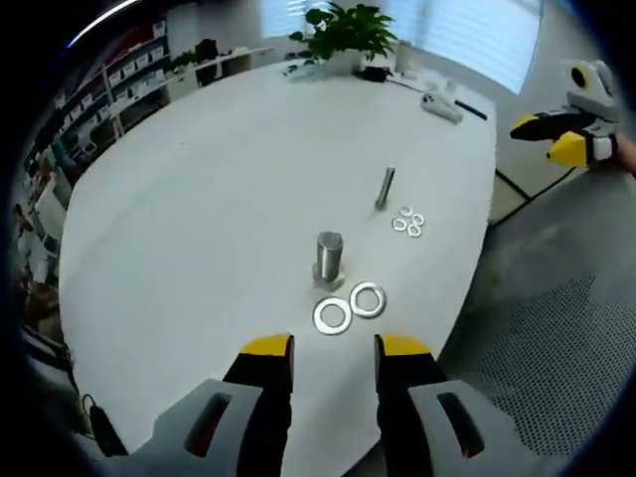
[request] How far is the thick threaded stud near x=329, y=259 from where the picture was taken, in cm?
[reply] 15.9 centimeters
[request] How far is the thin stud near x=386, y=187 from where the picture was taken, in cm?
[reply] 22.9 centimeters
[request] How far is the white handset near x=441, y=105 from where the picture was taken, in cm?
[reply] 45.9 centimeters
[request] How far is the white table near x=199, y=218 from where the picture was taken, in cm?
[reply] 24.0 centimeters
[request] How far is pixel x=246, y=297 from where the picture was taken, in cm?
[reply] 19.1 centimeters
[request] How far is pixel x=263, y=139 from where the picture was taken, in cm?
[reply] 34.3 centimeters
